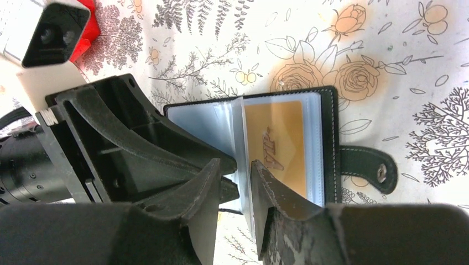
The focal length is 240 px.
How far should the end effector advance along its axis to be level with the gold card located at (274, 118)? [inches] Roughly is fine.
2 in

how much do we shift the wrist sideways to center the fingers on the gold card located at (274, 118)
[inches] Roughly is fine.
Right 1 in

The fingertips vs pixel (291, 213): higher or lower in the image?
Higher

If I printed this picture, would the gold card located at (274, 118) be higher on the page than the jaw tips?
Yes

